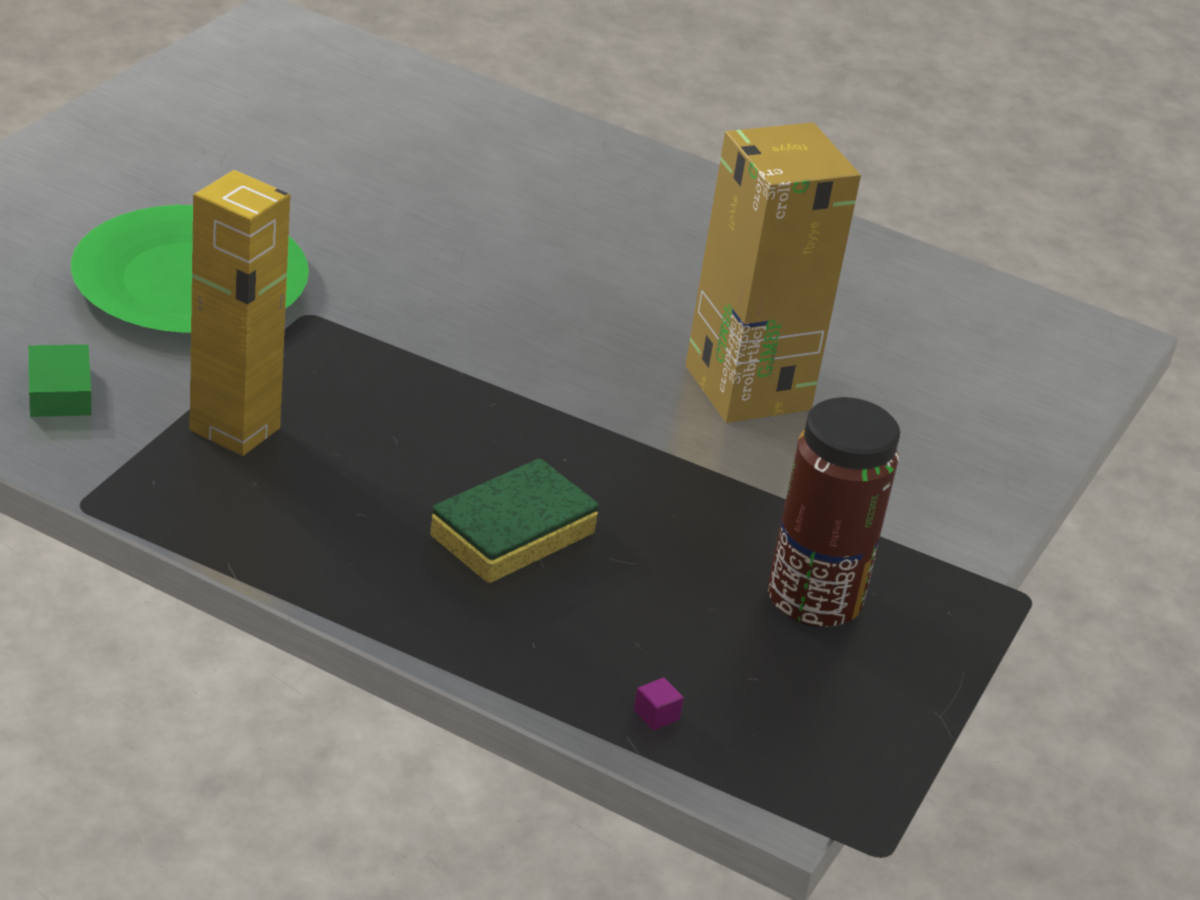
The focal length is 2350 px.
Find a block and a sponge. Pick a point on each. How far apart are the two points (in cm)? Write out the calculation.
Block: pixel (658, 703), depth ≈ 135.4 cm
Sponge: pixel (514, 520), depth ≈ 146.5 cm
Difference across the image ≈ 13.4 cm
Depth difference = 146.5 − 135.4 = 11.1 cm
Total distance = √(difference across the image² + depth difference²) = √(13.4² + 11.1²) = 17.4 cm
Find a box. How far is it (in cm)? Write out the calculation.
Pixel: (238, 310)
Edge pixels: (235, 452), (242, 173)
Span in the image = √((242 − 235)² + (452 − 173)²) = 279 px
Real span ≈ 18.7 cm
Distance = focal length × real span / span in the image = 2350 × 18.7 / 279 = 157.5 cm
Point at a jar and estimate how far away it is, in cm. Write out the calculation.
Pixel: (834, 511)
Edge pixels: (810, 625), (859, 399)
Span in the image = √((859 − 810)² + (625 − 399)²) = 231 px
Real span ≈ 14.6 cm
Distance = focal length × real span / span in the image = 2350 × 14.6 / 231 = 148.5 cm
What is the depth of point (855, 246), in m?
1.827
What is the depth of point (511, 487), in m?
1.491
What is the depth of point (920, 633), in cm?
146.2
